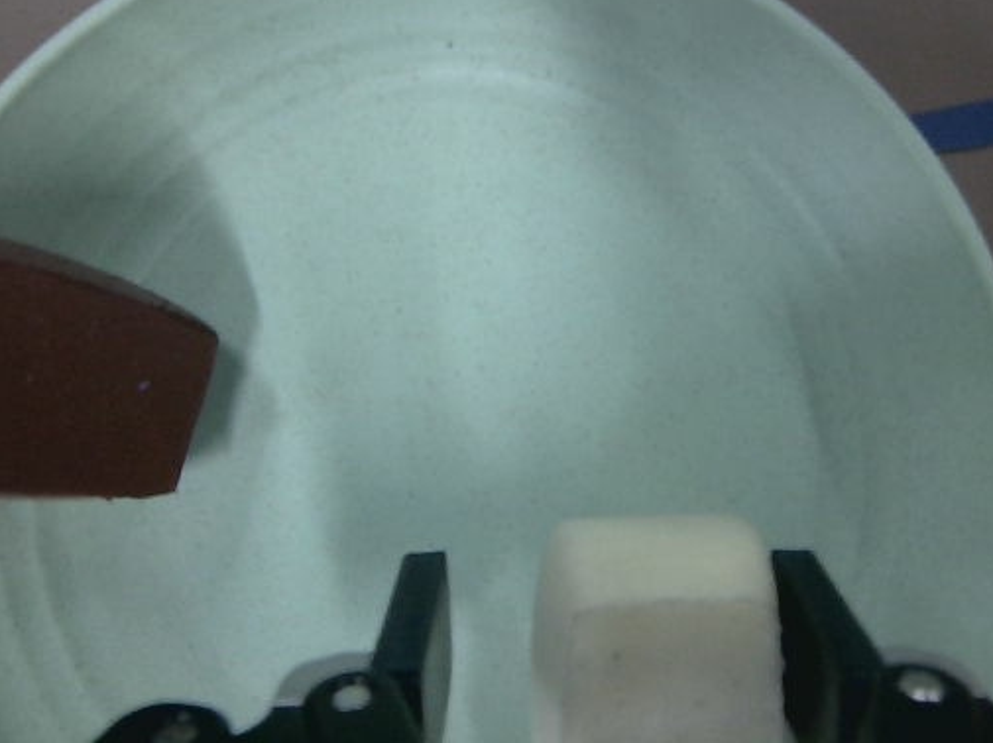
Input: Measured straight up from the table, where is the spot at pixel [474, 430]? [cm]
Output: approx. 0.0 cm
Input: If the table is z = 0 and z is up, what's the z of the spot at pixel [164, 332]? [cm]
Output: approx. 2.9 cm
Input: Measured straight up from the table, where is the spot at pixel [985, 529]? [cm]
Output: approx. 2.0 cm
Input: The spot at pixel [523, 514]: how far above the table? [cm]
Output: approx. 0.0 cm
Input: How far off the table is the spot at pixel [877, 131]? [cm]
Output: approx. 2.5 cm
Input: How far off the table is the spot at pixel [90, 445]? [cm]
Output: approx. 3.7 cm
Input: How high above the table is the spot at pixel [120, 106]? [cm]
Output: approx. 1.8 cm
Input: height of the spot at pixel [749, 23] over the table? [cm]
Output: approx. 2.4 cm
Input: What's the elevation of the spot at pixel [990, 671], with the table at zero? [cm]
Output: approx. 2.2 cm
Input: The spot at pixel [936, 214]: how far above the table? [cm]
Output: approx. 2.5 cm
